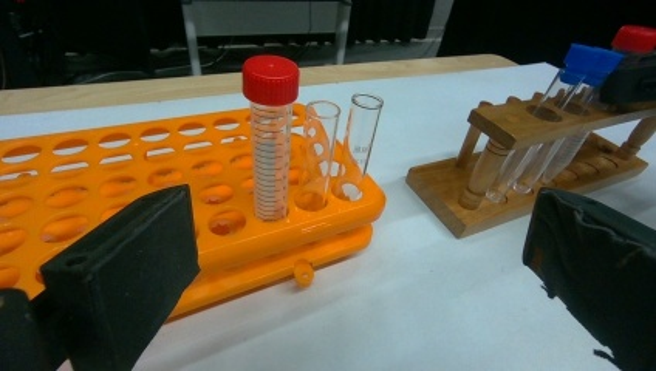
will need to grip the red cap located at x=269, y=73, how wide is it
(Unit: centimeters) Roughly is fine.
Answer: 2 cm
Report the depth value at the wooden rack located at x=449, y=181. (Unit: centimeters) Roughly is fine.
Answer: 26 cm
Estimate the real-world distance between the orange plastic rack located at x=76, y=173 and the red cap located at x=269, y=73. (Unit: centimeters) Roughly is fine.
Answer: 13 cm
